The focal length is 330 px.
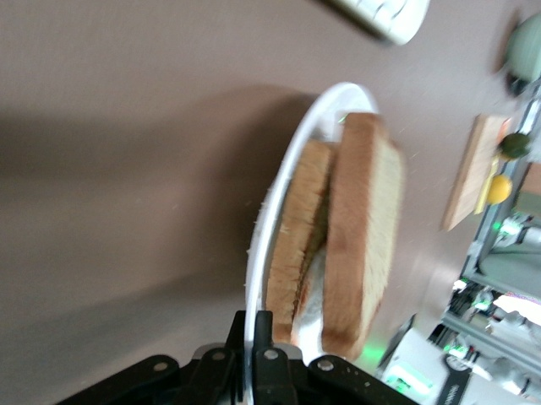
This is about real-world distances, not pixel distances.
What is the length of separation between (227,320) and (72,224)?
128 millimetres

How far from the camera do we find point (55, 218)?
123 millimetres

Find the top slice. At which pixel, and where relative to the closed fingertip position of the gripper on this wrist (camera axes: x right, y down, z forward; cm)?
(363, 229), offset (5.6, -5.1, -0.1)

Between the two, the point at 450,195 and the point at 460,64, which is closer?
the point at 460,64

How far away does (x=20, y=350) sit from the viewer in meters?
0.129

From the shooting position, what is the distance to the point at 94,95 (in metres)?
0.120

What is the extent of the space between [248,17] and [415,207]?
0.403 m

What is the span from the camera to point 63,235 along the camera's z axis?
127mm

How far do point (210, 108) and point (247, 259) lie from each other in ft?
0.337

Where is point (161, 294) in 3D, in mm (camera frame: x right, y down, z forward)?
(-59, 47, 174)

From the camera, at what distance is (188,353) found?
7.99 inches

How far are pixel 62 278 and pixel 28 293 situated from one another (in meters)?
0.012

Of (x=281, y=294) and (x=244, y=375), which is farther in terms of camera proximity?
(x=281, y=294)

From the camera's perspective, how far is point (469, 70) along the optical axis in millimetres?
464

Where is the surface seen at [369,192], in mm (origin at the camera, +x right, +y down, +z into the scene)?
(48, -7, 163)

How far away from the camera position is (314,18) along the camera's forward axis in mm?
193

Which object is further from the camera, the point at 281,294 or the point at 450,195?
the point at 450,195

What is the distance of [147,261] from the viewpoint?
6.31 inches
